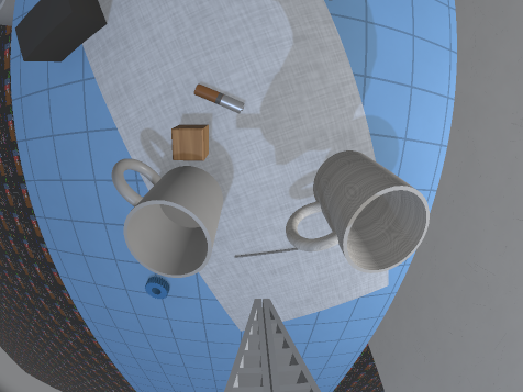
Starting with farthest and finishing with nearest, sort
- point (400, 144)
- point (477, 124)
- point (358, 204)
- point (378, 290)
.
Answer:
point (477, 124) > point (378, 290) > point (400, 144) > point (358, 204)

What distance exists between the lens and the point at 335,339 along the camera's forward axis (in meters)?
0.356

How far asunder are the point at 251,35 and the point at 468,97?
0.494 meters

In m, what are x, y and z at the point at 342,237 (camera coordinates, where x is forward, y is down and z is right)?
(0.159, 0.028, 0.055)

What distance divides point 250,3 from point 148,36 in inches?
3.76

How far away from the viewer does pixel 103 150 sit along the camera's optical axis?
21.6cm

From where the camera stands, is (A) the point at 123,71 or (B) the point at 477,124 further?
(B) the point at 477,124

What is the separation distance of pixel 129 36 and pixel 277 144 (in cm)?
17.6

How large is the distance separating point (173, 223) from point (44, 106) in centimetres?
20.9

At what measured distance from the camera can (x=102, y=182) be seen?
23.0cm

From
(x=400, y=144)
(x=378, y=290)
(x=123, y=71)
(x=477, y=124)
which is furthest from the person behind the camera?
(x=477, y=124)

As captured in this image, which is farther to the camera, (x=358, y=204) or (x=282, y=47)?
(x=282, y=47)

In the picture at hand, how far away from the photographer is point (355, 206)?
151 mm

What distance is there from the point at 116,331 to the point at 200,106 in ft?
1.354

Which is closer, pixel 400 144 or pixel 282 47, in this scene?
pixel 282 47

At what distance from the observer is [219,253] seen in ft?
0.886

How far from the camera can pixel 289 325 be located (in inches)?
13.01

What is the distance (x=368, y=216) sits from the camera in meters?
0.233

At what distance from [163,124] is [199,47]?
0.258ft

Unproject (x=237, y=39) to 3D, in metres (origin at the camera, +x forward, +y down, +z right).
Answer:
(0.182, -0.136, -0.020)

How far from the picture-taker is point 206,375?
1.320 feet

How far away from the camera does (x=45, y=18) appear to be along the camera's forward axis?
107 millimetres

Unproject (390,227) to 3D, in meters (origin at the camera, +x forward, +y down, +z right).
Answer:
(0.201, 0.027, 0.117)
